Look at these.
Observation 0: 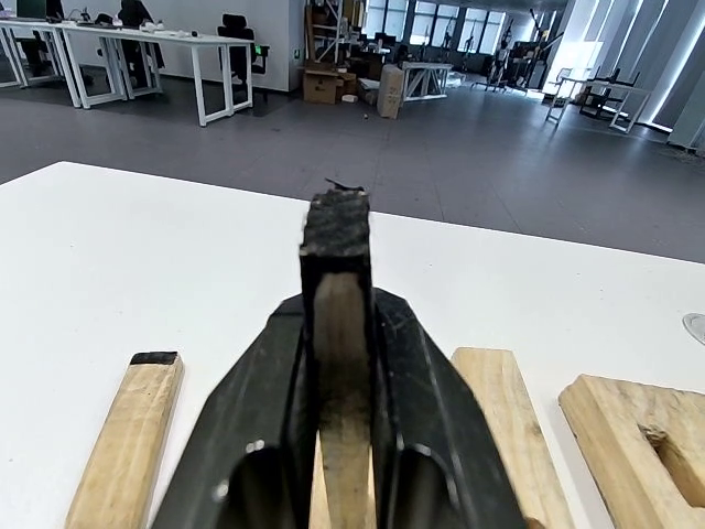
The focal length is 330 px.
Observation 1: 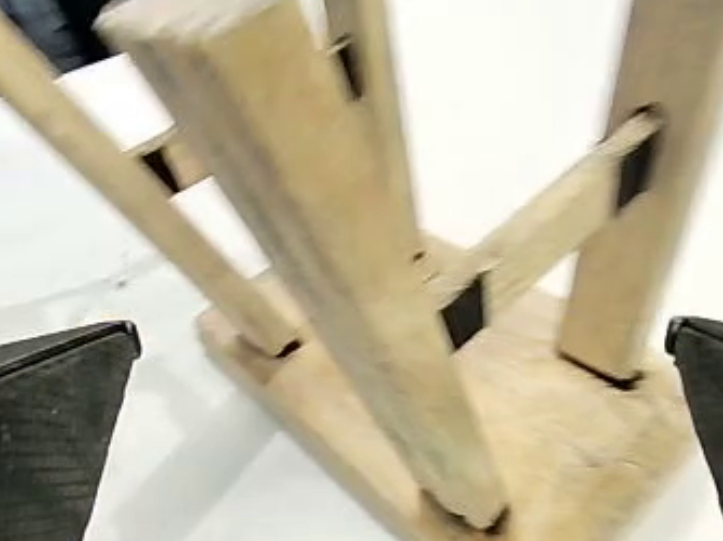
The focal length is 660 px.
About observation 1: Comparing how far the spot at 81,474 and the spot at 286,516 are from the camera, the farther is the spot at 286,516.
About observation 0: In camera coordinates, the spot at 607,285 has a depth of 31.3 centimeters.
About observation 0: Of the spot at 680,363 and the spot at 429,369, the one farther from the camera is the spot at 680,363.
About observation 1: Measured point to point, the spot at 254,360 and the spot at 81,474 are 26.1 centimeters apart.
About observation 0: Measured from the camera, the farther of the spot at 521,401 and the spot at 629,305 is the spot at 629,305.
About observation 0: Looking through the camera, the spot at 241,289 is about 25.6 centimeters away.
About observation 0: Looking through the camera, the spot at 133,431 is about 15.0 centimeters away.
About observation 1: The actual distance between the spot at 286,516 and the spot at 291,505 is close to 0.5 centimeters.
